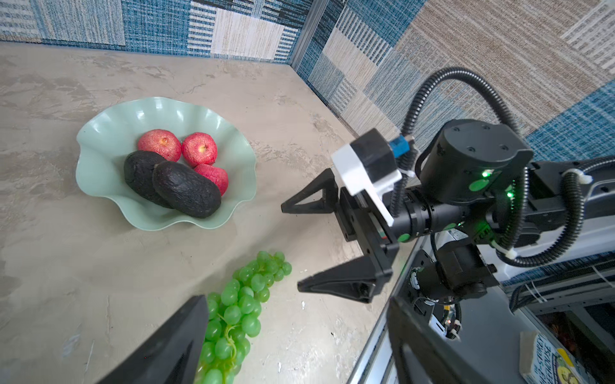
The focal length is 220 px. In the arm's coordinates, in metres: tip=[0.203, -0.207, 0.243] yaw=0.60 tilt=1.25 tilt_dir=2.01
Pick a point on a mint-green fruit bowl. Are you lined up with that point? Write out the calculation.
Mint-green fruit bowl: pixel (107, 138)
Going straight down, the gripper lands at: (215, 361)
Gap right in the picture ≈ -0.197 m
Gap up in the picture ≈ 0.219 m
Picture right, in the arm's axes = (cos(yaw), sin(yaw)) = (cos(0.60), sin(0.60)) = (0.825, 0.565)
Picture up, in the arm's axes = (-sin(yaw), cos(yaw)) = (-0.565, 0.825)
Move = gap right · picture right + gap up · picture up = -0.197 · (0.825, 0.565) + 0.219 · (-0.565, 0.825) = (-0.286, 0.069) m
Target = tip + move = (0.203, -0.207) + (-0.286, 0.069) = (-0.083, -0.138) m
Length of the move = √((-0.286)² + 0.069²) = 0.294 m
Lined up (within 0.02 m)? 0.294 ≥ 0.02, so no
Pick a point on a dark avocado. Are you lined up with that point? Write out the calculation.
Dark avocado: pixel (191, 192)
Going straight down, the gripper lands at: (215, 361)
Gap right in the picture ≈ -0.073 m
Gap up in the picture ≈ 0.153 m
Picture right, in the arm's axes = (cos(yaw), sin(yaw)) = (cos(0.60), sin(0.60)) = (0.825, 0.565)
Picture up, in the arm's axes = (-sin(yaw), cos(yaw)) = (-0.565, 0.825)
Move = gap right · picture right + gap up · picture up = -0.073 · (0.825, 0.565) + 0.153 · (-0.565, 0.825) = (-0.147, 0.085) m
Target = tip + move = (0.203, -0.207) + (-0.147, 0.085) = (0.056, -0.122) m
Length of the move = √((-0.147)² + 0.085²) = 0.170 m
Lined up (within 0.02 m)? 0.170 ≥ 0.02, so no
